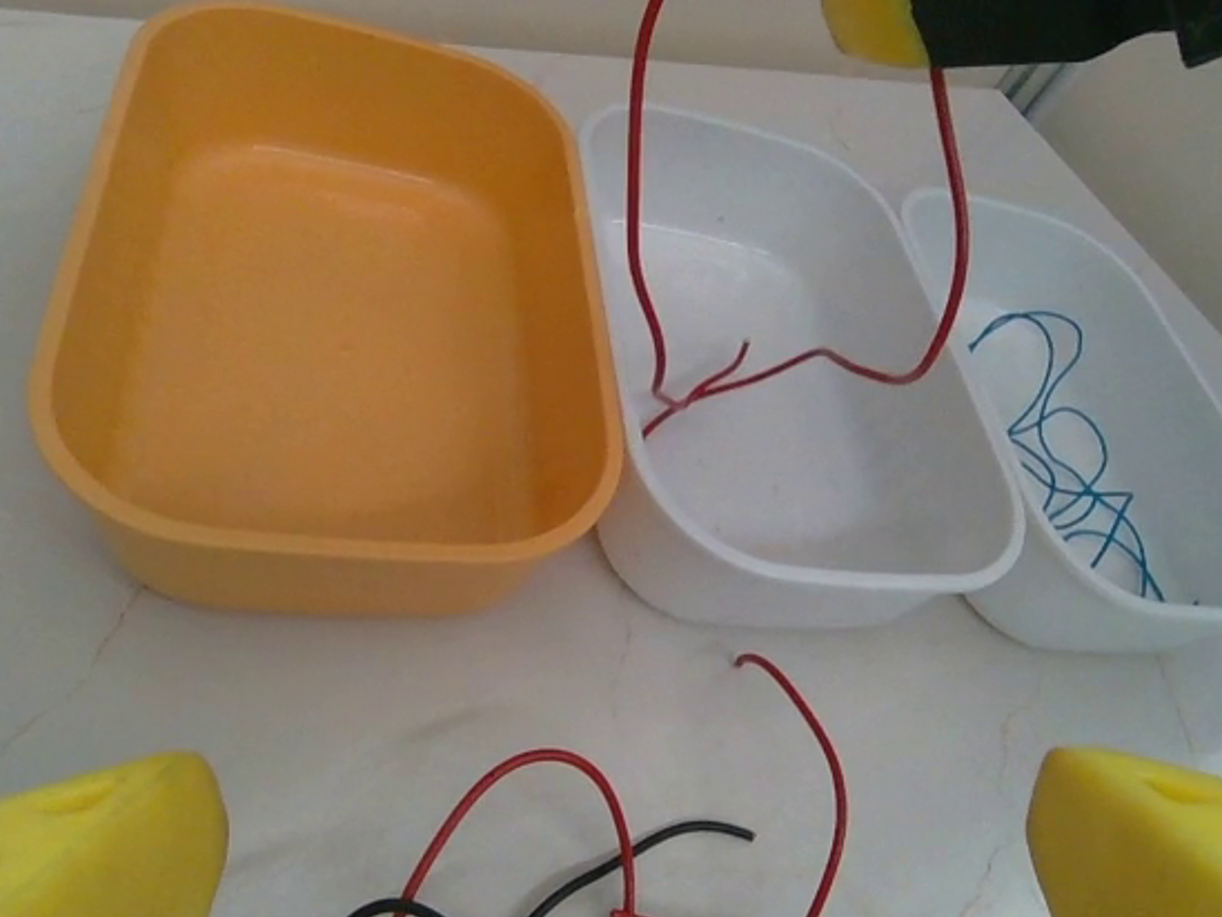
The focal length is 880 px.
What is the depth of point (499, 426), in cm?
34.2
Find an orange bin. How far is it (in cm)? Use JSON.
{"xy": [326, 388], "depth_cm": 32.4}
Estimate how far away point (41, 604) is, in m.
0.252
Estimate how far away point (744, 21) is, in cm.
57.9
